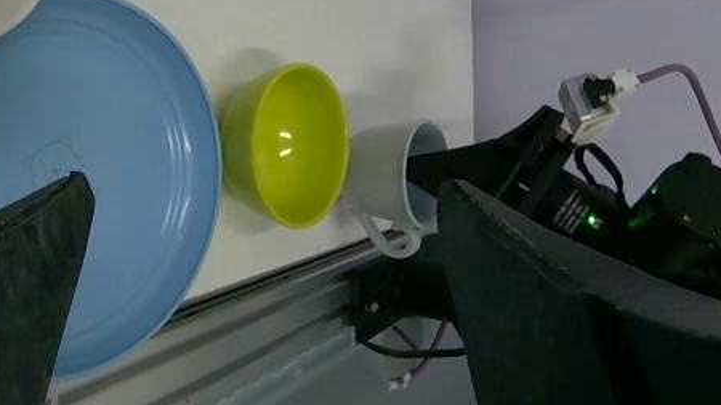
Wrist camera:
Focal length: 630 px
(1) If the right half of the photo were blacked out, could you still see the part of the plate at (90, 90)?
Solution: yes
(2) Which direction, right or left, would you tug the plate at (90, 90) to get it farther from the middle of the image?
Solution: left
